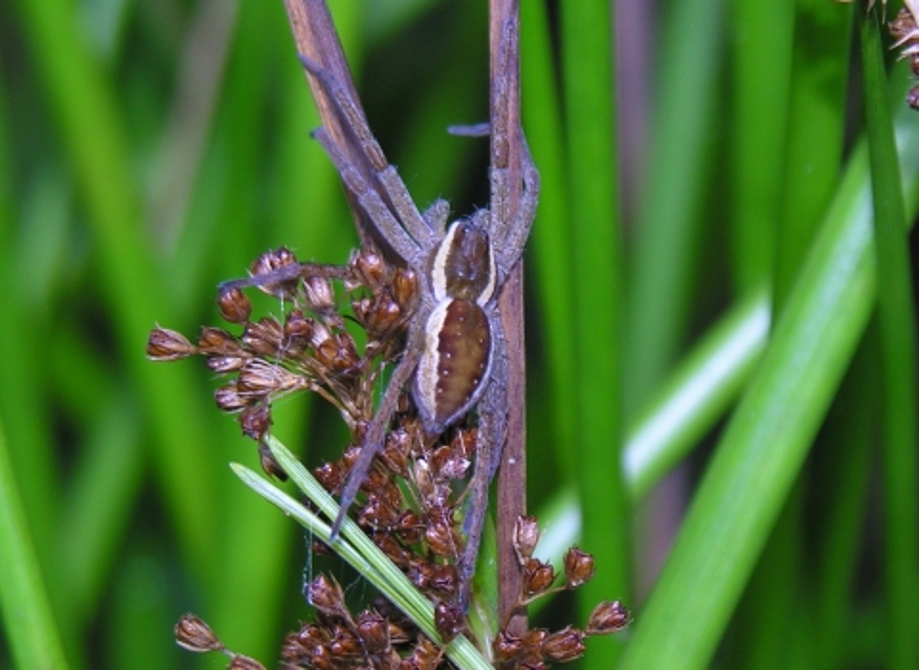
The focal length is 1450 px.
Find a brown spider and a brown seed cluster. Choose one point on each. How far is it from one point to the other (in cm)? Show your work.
Brown spider: pixel (447, 291), depth ≈ 12.3 cm
Brown seed cluster: pixel (301, 339), depth ≈ 9.5 cm
Difference across the image ≈ 1.0 cm
Depth difference = 12.3 - 9.5 = 2.8 cm
Straight-line distance = sqrt(difference across the image^2 + depth difference^2) = sqrt(1.0^2 + 2.8^2) = 3.0 cm
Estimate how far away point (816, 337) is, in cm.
9.5
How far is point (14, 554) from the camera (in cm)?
8.9
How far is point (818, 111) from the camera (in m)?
0.10
